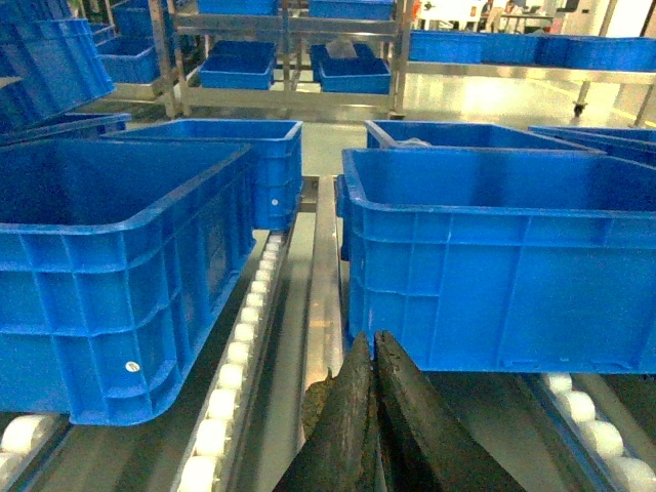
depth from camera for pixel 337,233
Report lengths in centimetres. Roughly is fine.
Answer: 72
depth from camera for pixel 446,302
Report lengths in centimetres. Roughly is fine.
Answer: 36
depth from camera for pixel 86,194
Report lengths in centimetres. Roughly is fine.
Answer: 67
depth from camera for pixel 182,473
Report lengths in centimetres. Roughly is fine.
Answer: 30
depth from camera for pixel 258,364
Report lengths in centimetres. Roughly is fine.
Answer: 43
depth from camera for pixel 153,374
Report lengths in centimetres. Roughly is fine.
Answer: 32
